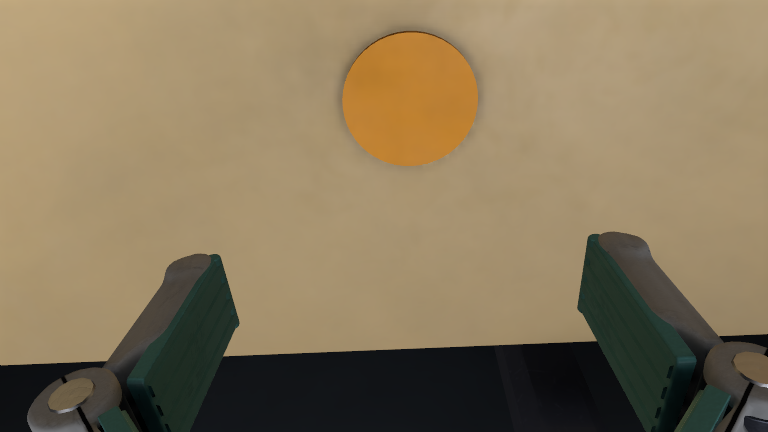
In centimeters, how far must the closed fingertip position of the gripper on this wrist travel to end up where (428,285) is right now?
23.1

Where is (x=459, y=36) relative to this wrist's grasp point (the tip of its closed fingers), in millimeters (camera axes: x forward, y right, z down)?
(140, 37, -119)

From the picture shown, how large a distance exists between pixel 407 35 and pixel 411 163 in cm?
7.7

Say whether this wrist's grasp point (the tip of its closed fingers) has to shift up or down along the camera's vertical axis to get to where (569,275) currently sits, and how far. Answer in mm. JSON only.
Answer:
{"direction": "down", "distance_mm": 26}

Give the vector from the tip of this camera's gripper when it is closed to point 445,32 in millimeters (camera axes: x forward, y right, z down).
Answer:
(140, 29, -121)

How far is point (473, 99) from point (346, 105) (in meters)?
0.075

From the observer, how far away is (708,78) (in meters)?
0.284

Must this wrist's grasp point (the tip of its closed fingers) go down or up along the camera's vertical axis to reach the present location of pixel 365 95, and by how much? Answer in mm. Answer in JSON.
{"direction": "up", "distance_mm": 88}

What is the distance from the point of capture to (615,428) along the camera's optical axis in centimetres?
79.0

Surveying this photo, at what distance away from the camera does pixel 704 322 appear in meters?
0.096

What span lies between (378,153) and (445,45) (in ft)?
0.246

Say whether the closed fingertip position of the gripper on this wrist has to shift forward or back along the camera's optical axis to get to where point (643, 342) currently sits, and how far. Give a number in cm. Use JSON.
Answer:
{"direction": "back", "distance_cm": 3.6}

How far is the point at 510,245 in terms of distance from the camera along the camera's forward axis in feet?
1.125

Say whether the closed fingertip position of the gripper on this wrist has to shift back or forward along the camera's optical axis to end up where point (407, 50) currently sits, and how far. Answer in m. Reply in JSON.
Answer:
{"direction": "forward", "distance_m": 0.139}

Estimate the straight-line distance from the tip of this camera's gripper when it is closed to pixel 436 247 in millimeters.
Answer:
212

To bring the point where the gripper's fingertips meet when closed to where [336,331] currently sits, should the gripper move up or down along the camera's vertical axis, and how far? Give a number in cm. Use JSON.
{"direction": "down", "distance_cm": 7.4}

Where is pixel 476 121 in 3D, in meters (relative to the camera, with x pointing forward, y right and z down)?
(0.300, 0.057, -0.058)

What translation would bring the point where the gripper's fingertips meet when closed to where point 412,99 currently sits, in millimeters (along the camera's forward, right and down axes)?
(153, 12, -86)

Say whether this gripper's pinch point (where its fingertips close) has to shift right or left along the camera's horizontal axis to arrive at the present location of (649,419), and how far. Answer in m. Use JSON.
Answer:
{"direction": "right", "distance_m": 0.049}

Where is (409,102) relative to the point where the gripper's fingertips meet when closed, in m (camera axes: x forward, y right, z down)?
(0.153, 0.010, -0.084)
